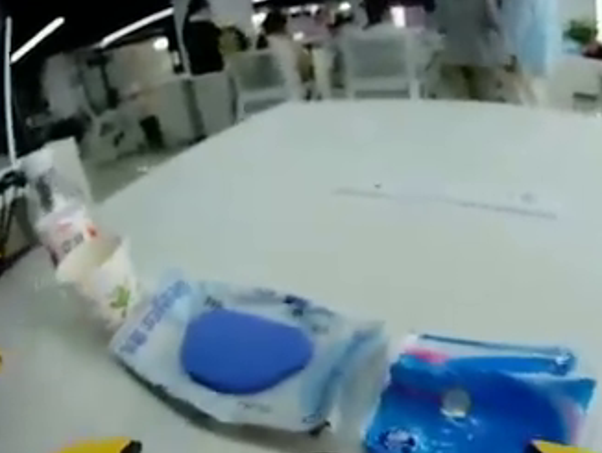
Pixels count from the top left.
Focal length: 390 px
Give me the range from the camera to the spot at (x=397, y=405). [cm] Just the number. 21.5
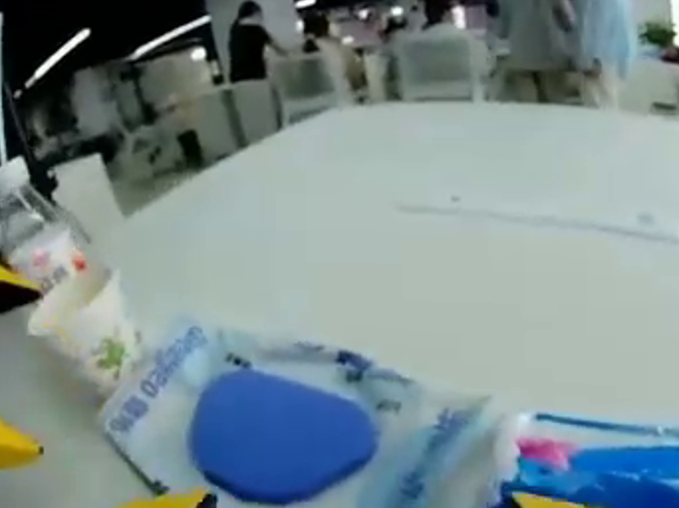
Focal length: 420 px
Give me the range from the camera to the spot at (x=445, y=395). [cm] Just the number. 20.2
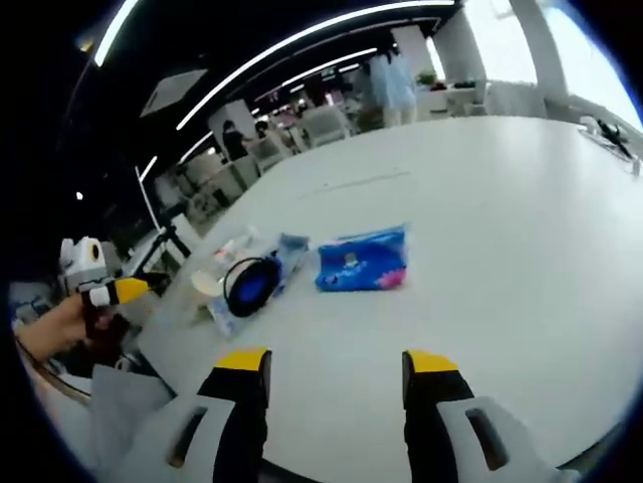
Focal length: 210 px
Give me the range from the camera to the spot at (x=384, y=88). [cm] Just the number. 172.5
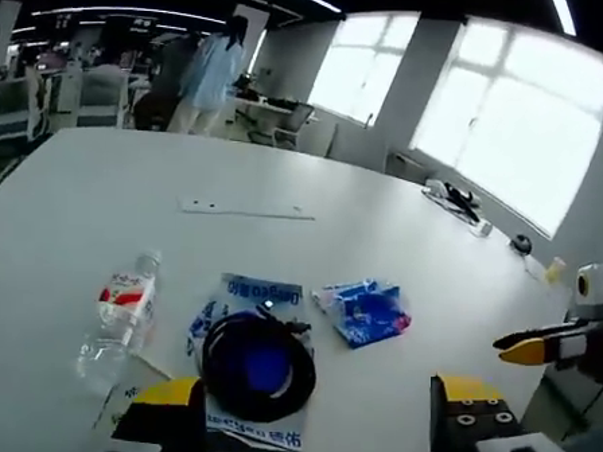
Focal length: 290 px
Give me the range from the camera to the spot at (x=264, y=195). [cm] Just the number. 66.0
